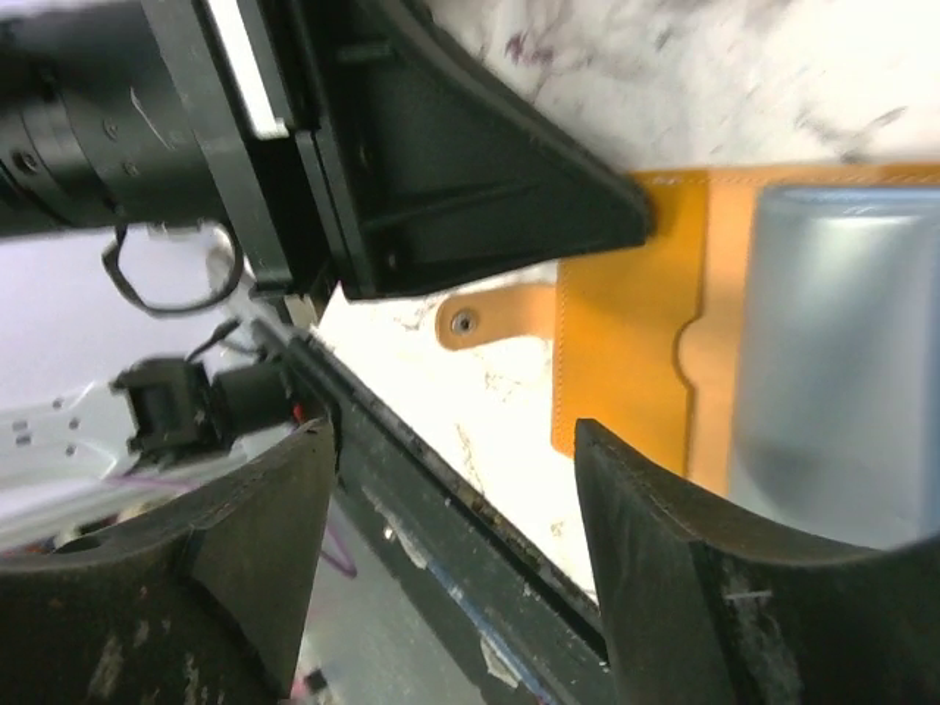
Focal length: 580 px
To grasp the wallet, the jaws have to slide right.
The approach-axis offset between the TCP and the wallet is 4.6 centimeters.
